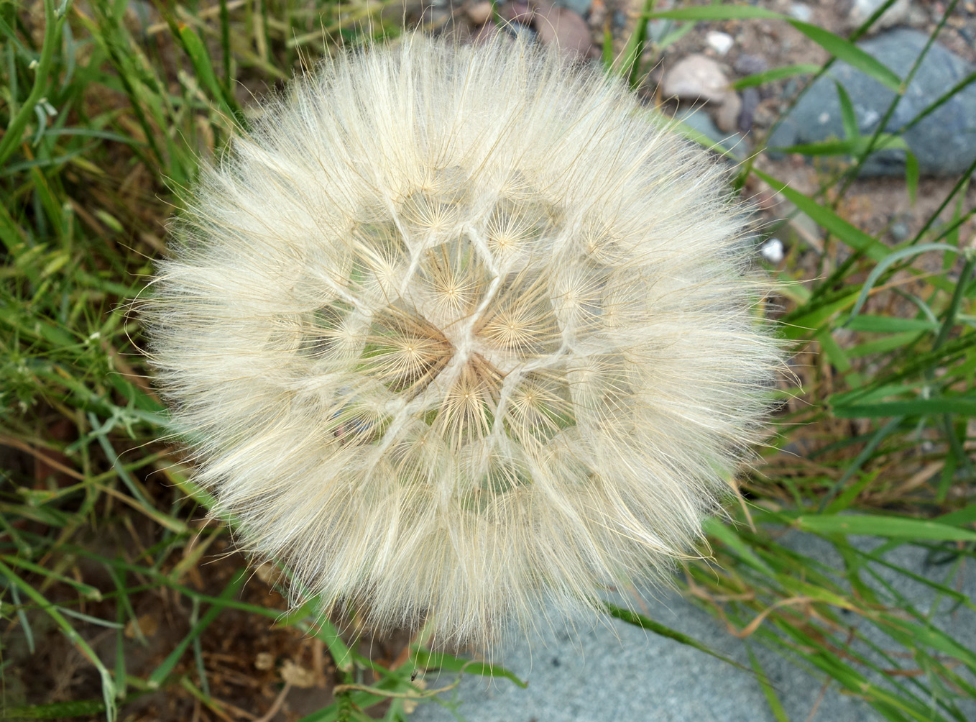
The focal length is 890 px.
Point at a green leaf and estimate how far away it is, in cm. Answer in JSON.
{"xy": [665, 631], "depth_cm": 17.5}
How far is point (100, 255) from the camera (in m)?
0.231
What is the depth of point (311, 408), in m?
0.150
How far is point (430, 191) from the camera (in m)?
0.153
